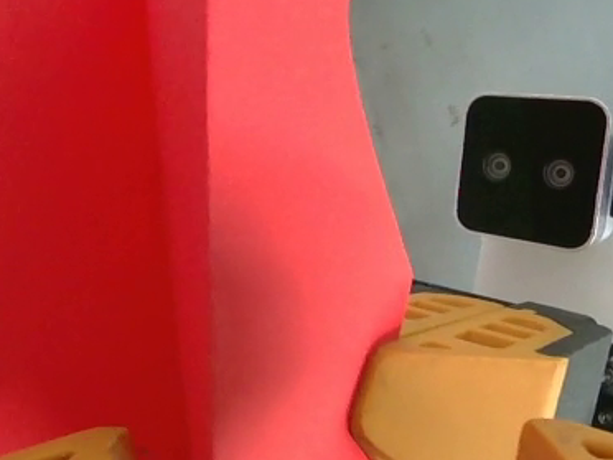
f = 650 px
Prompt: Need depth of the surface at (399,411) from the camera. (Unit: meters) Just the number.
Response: 0.113

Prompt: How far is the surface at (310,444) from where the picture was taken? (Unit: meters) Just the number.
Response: 0.108

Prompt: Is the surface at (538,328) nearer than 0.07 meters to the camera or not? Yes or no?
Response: no

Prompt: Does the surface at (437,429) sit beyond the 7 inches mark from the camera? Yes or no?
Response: no

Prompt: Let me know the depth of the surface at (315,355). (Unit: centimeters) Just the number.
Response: 10.4

